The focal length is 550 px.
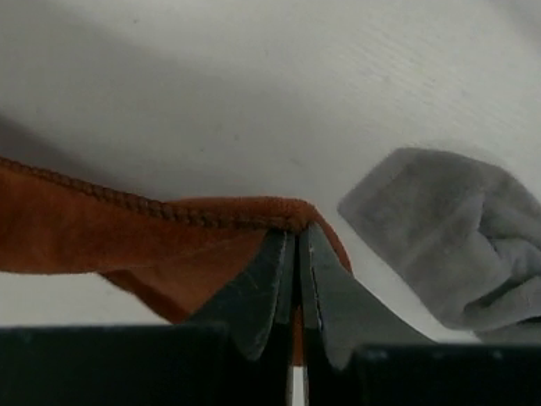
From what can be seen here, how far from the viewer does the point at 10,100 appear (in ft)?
1.41

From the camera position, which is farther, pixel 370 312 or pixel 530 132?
pixel 530 132

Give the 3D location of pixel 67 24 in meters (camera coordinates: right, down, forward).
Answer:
(-0.152, -0.135, 0.411)

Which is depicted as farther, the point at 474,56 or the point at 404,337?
the point at 474,56

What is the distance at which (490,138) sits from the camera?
0.38m

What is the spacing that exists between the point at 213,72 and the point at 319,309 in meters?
0.34

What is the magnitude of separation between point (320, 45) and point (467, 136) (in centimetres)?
12.4

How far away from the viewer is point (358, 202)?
15.68 inches

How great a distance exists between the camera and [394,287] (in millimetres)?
409

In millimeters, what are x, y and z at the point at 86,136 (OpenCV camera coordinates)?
(-140, -51, 425)

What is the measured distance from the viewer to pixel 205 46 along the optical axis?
15.67 inches

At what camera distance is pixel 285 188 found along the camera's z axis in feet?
1.34

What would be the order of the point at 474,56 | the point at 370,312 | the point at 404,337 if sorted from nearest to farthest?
the point at 404,337
the point at 370,312
the point at 474,56

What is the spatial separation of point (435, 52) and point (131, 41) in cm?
22.3

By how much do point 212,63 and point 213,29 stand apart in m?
0.02

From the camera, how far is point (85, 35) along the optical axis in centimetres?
41.0

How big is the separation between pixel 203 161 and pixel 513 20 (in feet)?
0.80

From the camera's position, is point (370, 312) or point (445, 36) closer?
point (370, 312)

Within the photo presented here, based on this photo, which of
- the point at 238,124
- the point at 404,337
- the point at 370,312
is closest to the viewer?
the point at 404,337

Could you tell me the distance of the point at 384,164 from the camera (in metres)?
0.39

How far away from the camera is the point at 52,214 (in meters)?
0.27

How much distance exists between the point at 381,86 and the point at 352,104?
0.080 ft

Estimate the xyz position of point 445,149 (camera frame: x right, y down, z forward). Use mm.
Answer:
(126, -38, 384)
